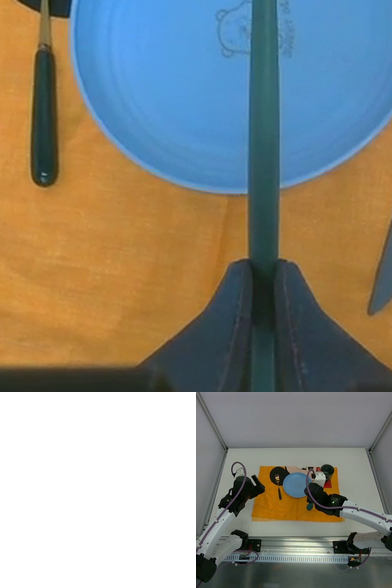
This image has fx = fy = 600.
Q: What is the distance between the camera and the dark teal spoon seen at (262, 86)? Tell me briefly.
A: Approximately 13.9 centimeters.
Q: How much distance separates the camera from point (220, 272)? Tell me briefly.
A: Looks like 32.8 centimeters.
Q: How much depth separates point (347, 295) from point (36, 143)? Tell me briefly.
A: About 5.6 centimeters.
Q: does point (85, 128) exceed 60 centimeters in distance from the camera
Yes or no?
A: No
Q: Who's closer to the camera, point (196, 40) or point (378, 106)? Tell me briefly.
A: The nearer one is point (378, 106).
